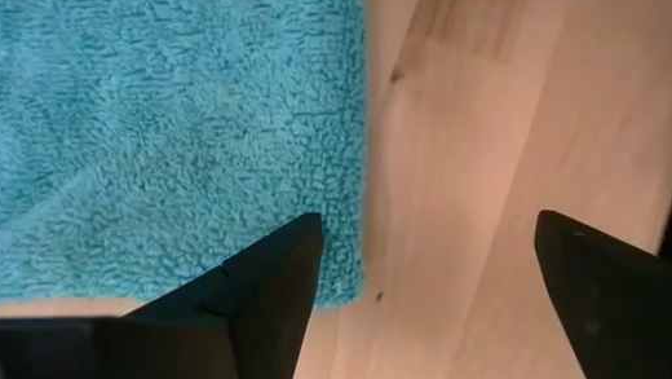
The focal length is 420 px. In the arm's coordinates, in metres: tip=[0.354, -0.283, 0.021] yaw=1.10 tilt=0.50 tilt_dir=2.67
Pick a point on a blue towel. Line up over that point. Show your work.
Blue towel: pixel (169, 67)
Spot straight below the gripper: (421, 233)
Gap right in the image ~ -0.076 m
Gap up in the image ~ 0.051 m
Image right, in the arm's axes = (cos(yaw), sin(yaw)) = (cos(1.10), sin(1.10)) = (0.454, 0.891)
Image up, in the arm's axes = (-sin(yaw), cos(yaw)) = (-0.891, 0.454)
Move = gap right * image right + gap up * image up = -0.076 * (0.454, 0.891) + 0.051 * (-0.891, 0.454) = (-0.080, -0.045) m
Target = tip + move = (0.354, -0.283) + (-0.080, -0.045) = (0.274, -0.328) m
Length of the move = sqrt((-0.080)**2 + (-0.045)**2) = 0.092 m
Already lined up (within 0.02 m)? 0.092 >= 0.02, so no
